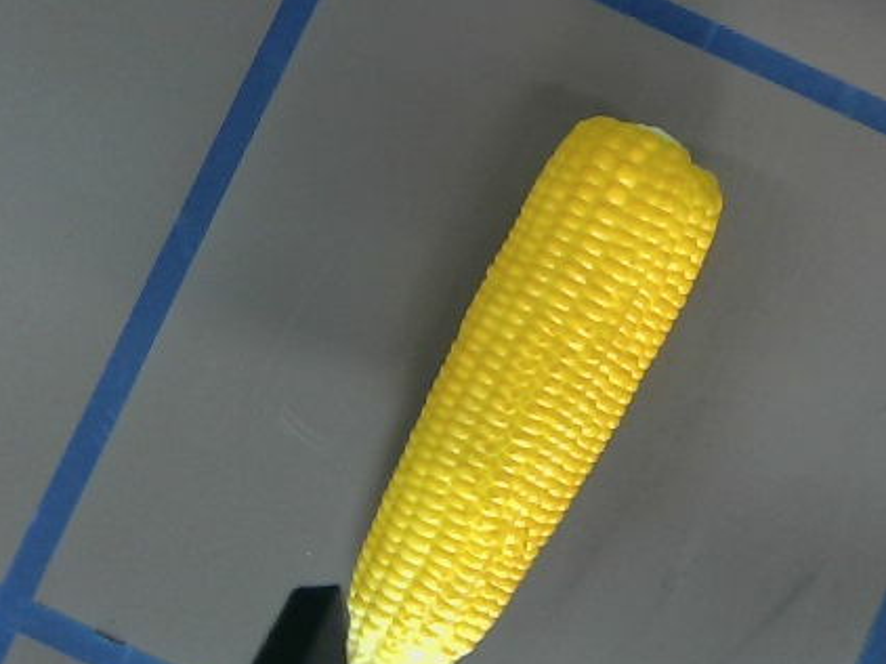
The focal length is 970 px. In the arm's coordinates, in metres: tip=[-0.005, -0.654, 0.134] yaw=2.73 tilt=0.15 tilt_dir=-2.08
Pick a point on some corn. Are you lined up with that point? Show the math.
Corn: pixel (586, 284)
Where the gripper would land: (593, 468)
Offset right in the image ≈ -0.003 m
Offset up in the image ≈ 0.054 m
Image right, in the arm's axes = (cos(yaw), sin(yaw)) = (cos(2.73), sin(2.73)) = (-0.916, 0.400)
Image up, in the arm's axes = (-sin(yaw), cos(yaw)) = (-0.400, -0.916)
Move = offset right × image right + offset up × image up = -0.003 × (-0.916, 0.400) + 0.054 × (-0.400, -0.916) = (-0.019, -0.051) m
Target = tip + move = (-0.005, -0.654) + (-0.019, -0.051) = (-0.024, -0.705) m
Length of the move = √((-0.019)² + (-0.051)²) = 0.054 m
Lined up (within 0.02 m)? 0.054 ≥ 0.02, so no
